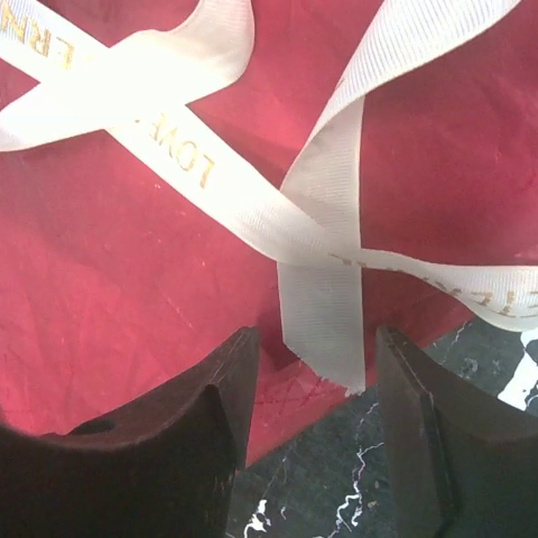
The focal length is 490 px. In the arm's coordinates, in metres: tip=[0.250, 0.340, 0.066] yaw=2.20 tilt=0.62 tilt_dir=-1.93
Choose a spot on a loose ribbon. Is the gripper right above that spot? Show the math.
Loose ribbon: at (322, 319)
Spot straight below the gripper: (302, 325)
Offset right in the picture ≈ 0.007 m
Offset up in the picture ≈ 0.002 m
Picture right, in the arm's axes = (cos(yaw), sin(yaw)) = (cos(2.20), sin(2.20)) = (-0.589, 0.808)
Picture up, in the arm's axes = (-sin(yaw), cos(yaw)) = (-0.808, -0.589)
Move = offset right × picture right + offset up × picture up = 0.007 × (-0.589, 0.808) + 0.002 × (-0.808, -0.589) = (-0.006, 0.004) m
New position = tip + move = (0.250, 0.340) + (-0.006, 0.004) = (0.244, 0.344) m
Distance to move = √((-0.006)² + 0.004²) = 0.007 m
Lined up (within 0.02 m)? 0.007 < 0.02, so yes
